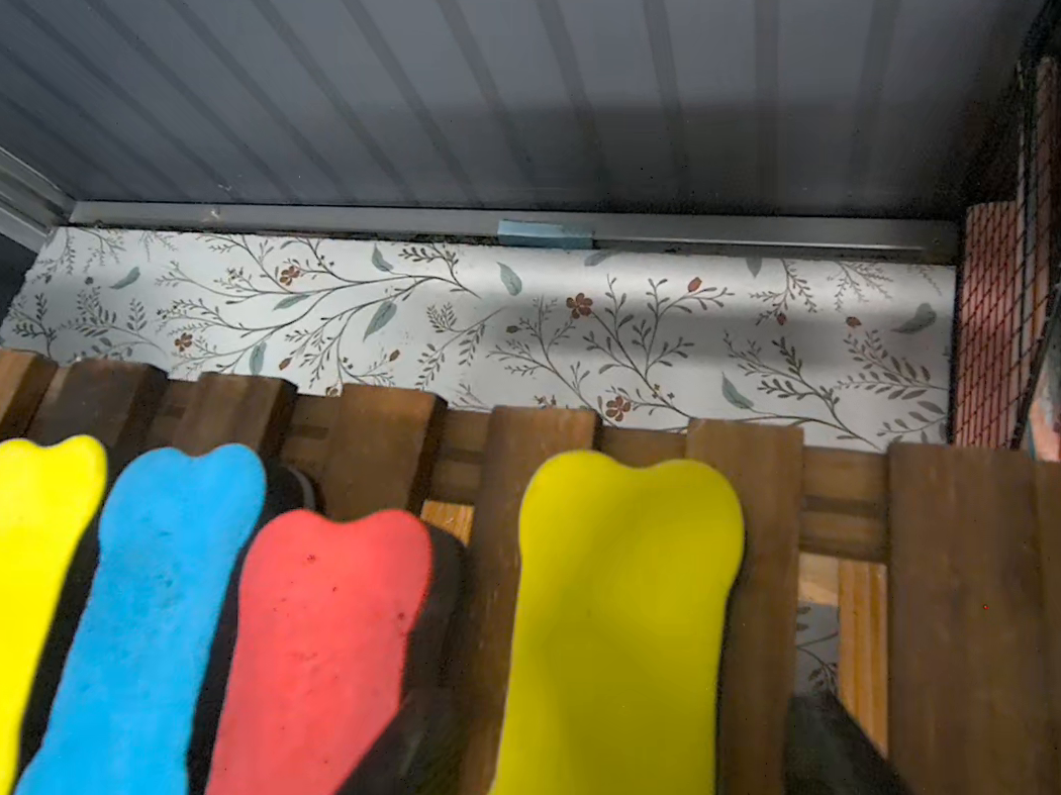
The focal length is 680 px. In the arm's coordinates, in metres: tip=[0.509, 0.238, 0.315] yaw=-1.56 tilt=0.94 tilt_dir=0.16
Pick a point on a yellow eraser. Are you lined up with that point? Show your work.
Yellow eraser: pixel (609, 646)
Going straight down, the gripper lands at: (639, 725)
Offset right in the picture ≈ -0.005 m
Offset up in the picture ≈ 0.011 m
Picture right, in the arm's axes = (cos(yaw), sin(yaw)) = (cos(-1.56), sin(-1.56)) = (0.011, -1.000)
Picture up, in the arm's axes = (-sin(yaw), cos(yaw)) = (1.000, 0.011)
Move = offset right × picture right + offset up × picture up = -0.005 × (0.011, -1.000) + 0.011 × (1.000, 0.011) = (0.011, 0.005) m
Target = tip + move = (0.509, 0.238) + (0.011, 0.005) = (0.520, 0.243) m
Length of the move = √(0.011² + 0.005²) = 0.012 m
Lined up (within 0.02 m)? 0.012 < 0.02, so yes
